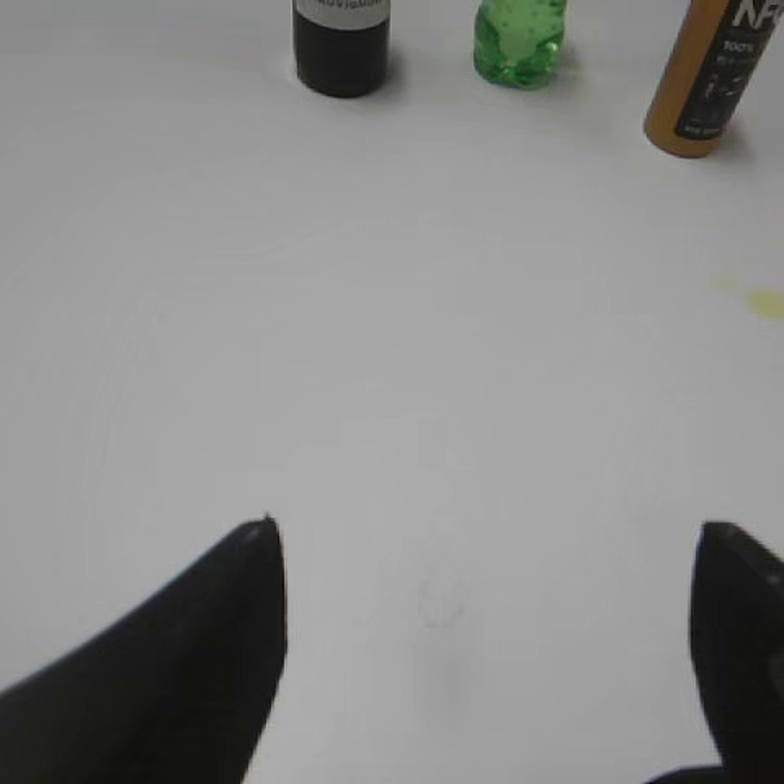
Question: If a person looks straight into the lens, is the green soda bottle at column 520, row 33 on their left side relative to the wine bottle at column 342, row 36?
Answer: yes

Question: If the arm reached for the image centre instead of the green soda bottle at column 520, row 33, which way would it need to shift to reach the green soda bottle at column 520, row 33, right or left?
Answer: right

